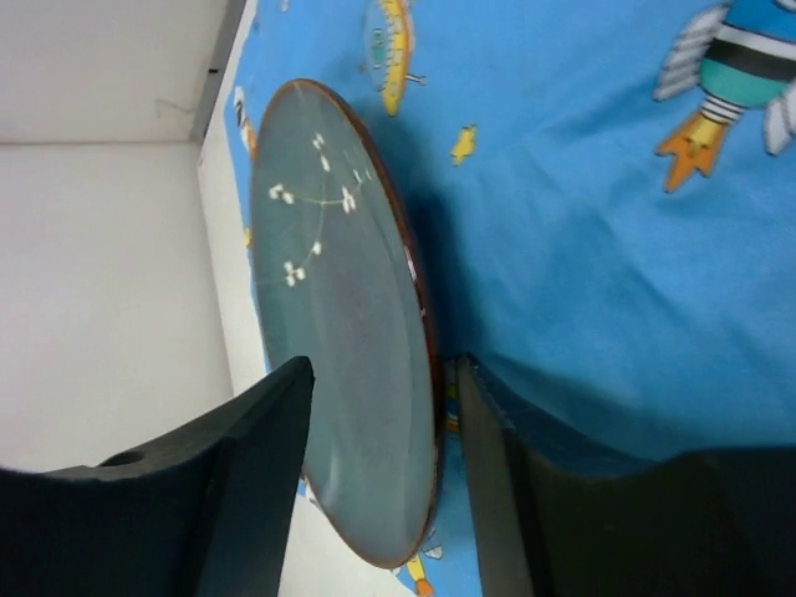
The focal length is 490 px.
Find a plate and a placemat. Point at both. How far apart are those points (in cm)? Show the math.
Plate: pixel (350, 350), depth ≈ 22.7 cm
Placemat: pixel (597, 249), depth ≈ 11.2 cm
Gap in the image plane ≈ 7.6 cm
Depth gap = 22.7 − 11.2 = 11.5 cm
Distance = √(gap in the image plane² + depth gap²) = √(7.6² + 11.5²) = 13.8 cm
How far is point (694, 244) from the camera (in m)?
0.092
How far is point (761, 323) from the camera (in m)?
0.084
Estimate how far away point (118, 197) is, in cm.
67.8
